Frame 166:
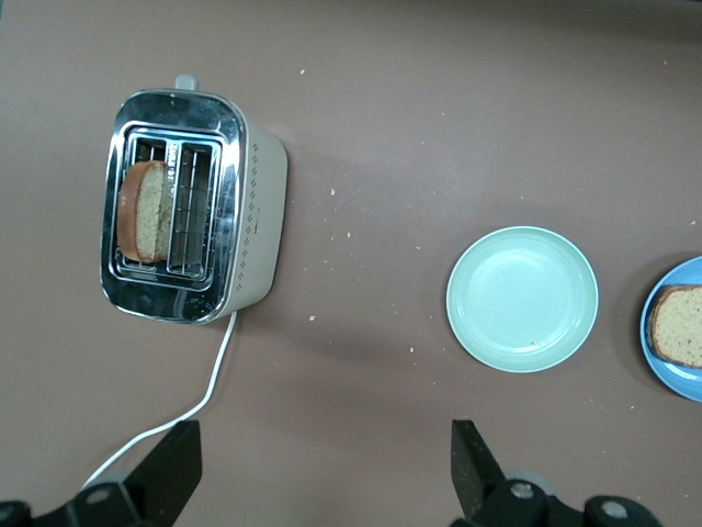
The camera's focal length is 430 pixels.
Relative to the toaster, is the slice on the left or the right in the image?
right
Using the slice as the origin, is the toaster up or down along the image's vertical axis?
up
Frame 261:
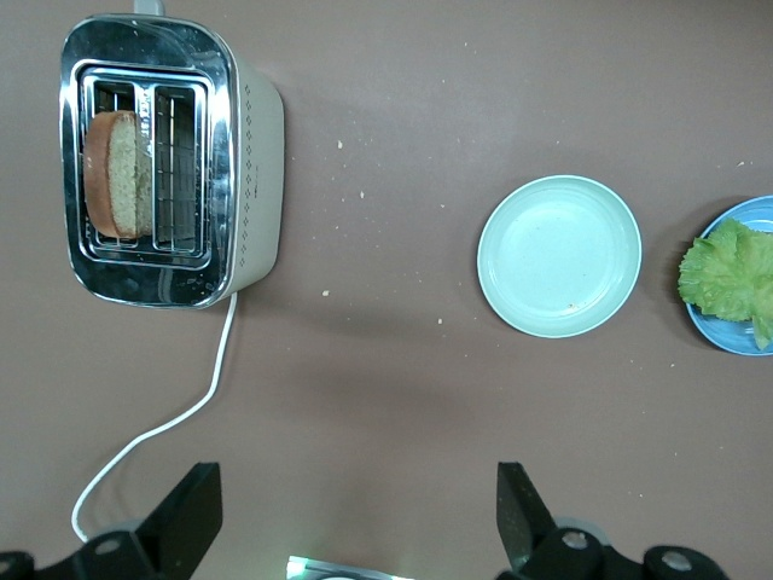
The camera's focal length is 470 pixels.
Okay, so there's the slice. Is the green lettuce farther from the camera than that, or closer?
farther
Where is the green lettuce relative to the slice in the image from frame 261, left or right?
right
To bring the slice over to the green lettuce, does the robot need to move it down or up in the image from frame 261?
down
